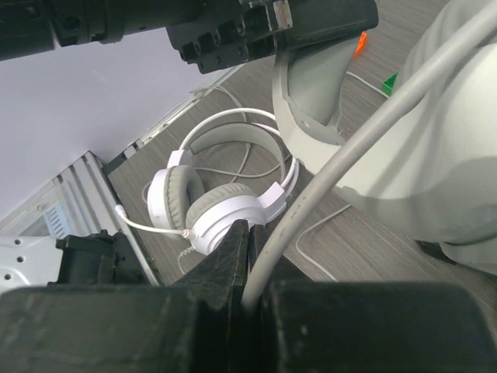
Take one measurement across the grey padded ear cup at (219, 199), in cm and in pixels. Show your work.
Real size ≈ 7.9 cm
Endpoints: (186, 216), (246, 186)
Size in the image = √((246 − 186)² + (216 − 186)²) = 67 px
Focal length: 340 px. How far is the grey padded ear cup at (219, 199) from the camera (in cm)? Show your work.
Distance = focal length × real size ÷ size in the image = 340 × 7.9 ÷ 67 = 40.1 cm
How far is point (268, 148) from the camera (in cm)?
49.5
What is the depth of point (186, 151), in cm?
49.5
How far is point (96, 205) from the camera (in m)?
0.580
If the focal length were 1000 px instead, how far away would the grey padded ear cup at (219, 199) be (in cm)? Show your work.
Distance = focal length × real size ÷ size in the image = 1000 × 7.9 ÷ 67 = 117.9 cm
